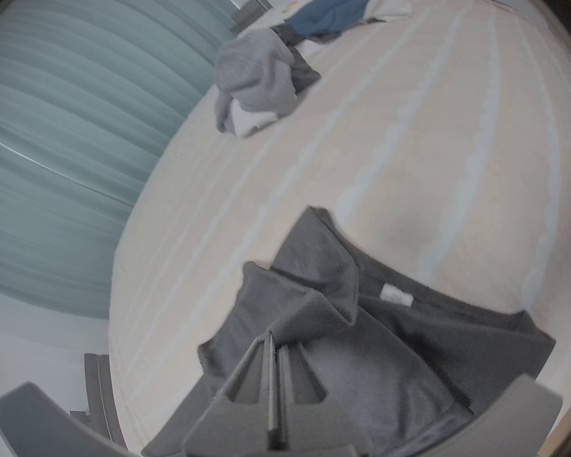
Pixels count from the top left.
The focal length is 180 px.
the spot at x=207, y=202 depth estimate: 0.282 meters
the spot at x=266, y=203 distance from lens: 0.200 meters
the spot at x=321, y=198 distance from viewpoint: 0.162 meters
